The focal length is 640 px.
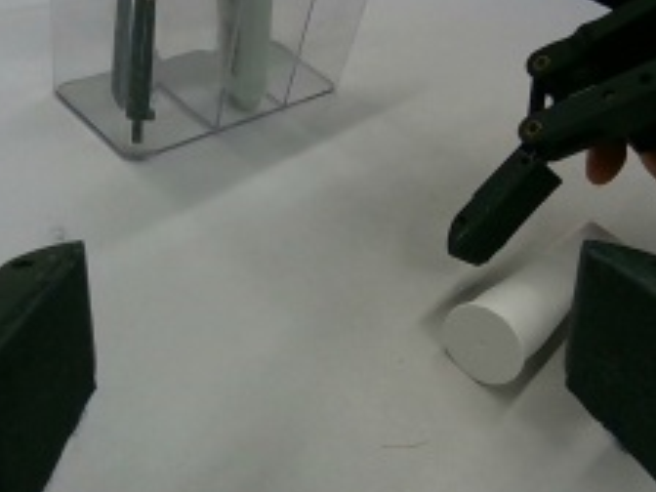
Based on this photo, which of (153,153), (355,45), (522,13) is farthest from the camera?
(522,13)

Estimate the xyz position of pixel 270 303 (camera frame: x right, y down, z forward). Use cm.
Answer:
(-1.9, 1.8, 20.7)

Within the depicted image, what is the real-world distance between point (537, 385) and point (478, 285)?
0.141ft

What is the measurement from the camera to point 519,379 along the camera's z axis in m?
0.213

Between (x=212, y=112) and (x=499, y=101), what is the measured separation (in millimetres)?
179

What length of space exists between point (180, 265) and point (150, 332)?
3.0cm

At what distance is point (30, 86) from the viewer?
0.255 m

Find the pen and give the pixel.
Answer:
[144,13]

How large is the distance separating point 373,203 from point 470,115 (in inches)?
4.29

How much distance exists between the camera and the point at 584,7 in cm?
52.8

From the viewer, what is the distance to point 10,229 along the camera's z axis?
7.77 inches

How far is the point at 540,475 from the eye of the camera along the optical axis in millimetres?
188

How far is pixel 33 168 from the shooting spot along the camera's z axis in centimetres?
22.0

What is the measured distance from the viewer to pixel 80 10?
0.716 feet

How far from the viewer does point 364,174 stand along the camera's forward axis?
27.3 centimetres

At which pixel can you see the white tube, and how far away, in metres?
(513,320), 0.194 metres

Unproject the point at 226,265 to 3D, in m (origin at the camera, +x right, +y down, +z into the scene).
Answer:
(-0.034, 0.006, 0.214)

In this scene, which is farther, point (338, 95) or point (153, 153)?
point (338, 95)

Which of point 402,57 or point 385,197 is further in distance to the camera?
point 402,57
